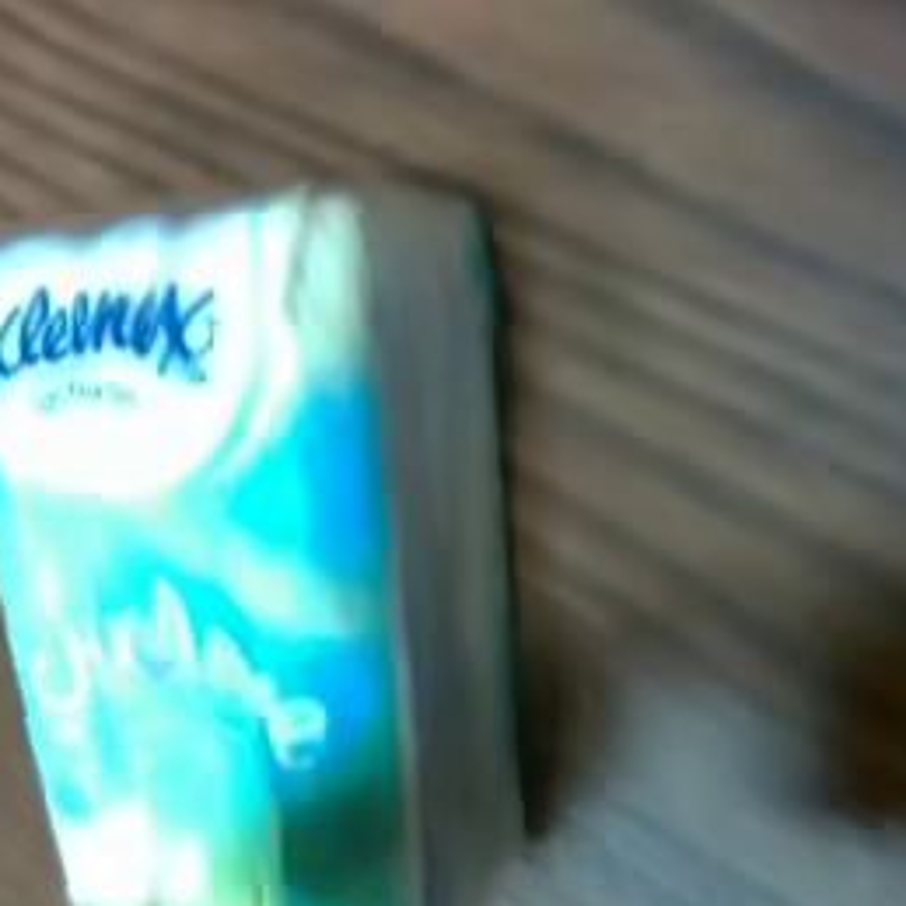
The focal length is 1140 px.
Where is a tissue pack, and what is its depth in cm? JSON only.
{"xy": [215, 369], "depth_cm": 8.8}
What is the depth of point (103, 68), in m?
0.123
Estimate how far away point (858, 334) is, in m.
0.090
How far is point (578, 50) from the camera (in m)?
0.095
